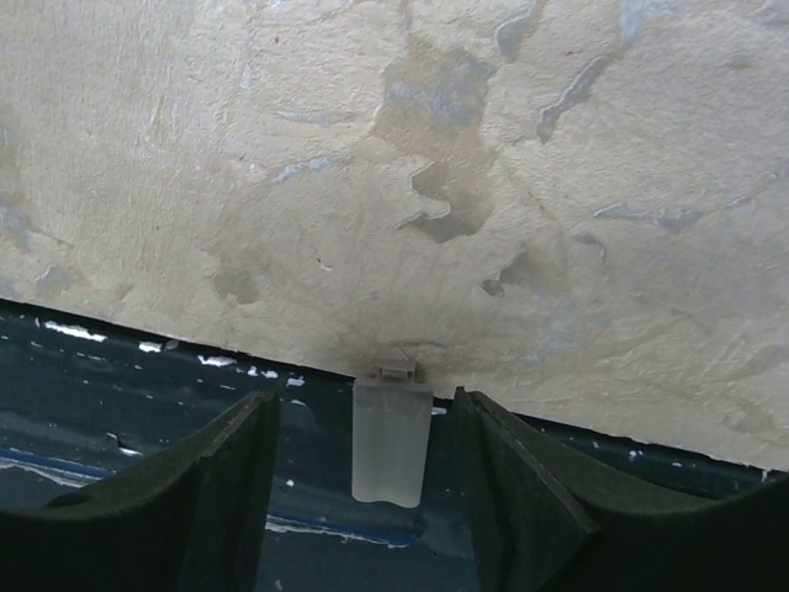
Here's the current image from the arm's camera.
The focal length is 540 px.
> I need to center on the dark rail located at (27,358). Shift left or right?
Left.
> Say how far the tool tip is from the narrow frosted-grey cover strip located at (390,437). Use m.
Around 0.027 m.
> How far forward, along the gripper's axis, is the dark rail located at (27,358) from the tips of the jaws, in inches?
Around 0.9 in.
